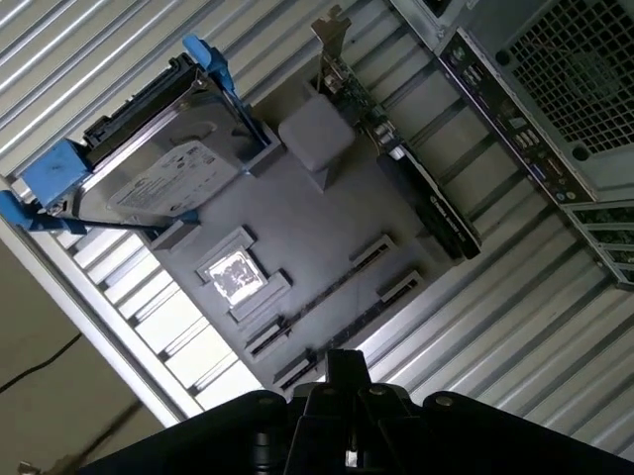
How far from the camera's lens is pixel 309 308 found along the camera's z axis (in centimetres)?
32.1

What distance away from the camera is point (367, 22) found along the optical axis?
323 mm

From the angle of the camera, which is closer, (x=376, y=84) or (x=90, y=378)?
(x=376, y=84)

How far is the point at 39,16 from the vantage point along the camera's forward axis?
321 millimetres

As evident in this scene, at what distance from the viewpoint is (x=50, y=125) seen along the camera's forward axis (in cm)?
32.5

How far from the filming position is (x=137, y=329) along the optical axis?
33.2cm

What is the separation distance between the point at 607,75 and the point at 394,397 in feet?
0.657

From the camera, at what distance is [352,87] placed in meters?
0.257

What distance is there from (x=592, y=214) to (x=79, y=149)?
0.329 metres

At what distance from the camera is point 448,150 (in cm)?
32.6

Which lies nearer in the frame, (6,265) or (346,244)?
(346,244)

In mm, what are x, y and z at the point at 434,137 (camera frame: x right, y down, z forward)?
(97, -87, 325)

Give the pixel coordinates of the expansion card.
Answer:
[434, 210]

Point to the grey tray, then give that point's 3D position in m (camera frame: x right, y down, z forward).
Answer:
[326,214], at (0.007, -0.022, 0.319)

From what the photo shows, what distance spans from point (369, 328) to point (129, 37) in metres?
0.315

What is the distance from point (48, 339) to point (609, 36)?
133.3 cm

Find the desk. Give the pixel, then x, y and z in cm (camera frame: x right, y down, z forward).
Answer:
[514, 326], at (16.8, 7.2, 33.2)

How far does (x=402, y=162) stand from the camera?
249 mm

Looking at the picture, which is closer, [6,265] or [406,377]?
[406,377]

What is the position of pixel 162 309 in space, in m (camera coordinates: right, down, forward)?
(-0.131, 0.057, 0.331)
